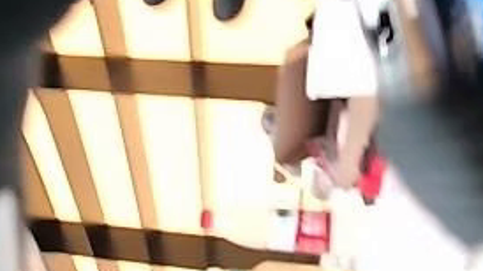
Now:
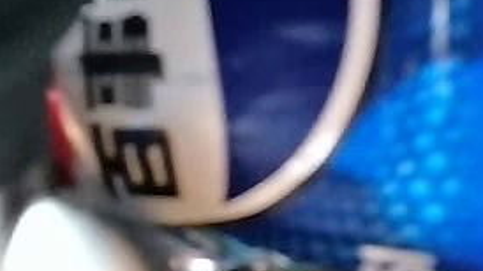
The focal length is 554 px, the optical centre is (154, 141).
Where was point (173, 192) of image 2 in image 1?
moved
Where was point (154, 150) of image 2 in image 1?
moved
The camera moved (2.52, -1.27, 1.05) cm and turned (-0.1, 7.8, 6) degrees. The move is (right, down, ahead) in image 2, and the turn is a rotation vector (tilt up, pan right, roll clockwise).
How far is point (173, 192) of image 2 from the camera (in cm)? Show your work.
In image 1: it moved, so can't triangulate
Depth by eye ≈ 9.1 cm
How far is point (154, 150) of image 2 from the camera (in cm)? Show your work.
In image 1: it moved, so can't triangulate
Depth by eye ≈ 8.9 cm
